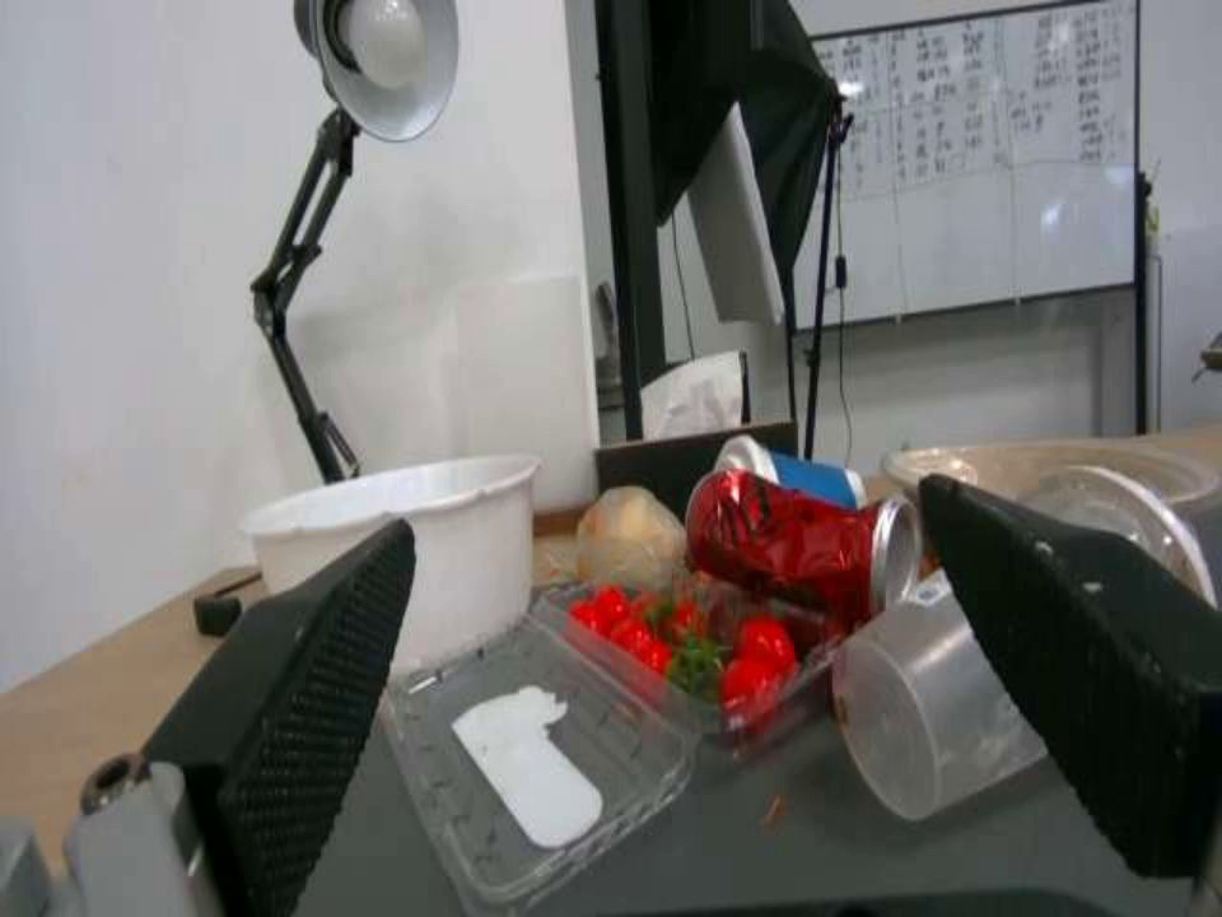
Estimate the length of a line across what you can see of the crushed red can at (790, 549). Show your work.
Real size ~ 13.6 cm
Endpoints: (687, 532), (918, 570)
Apparent size = sqrt((918 - 687)**2 + (570 - 532)**2) = 234 px
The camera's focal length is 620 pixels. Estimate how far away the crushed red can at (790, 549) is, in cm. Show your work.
Depth = focal length * real size / apparent size = 620 * 13.6 / 234 = 36.0 cm
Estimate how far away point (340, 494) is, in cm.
58.0
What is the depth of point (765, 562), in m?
0.354
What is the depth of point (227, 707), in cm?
7.9
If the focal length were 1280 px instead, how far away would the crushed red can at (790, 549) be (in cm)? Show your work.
Depth = focal length * real size / apparent size = 1280 * 13.6 / 234 = 74.4 cm
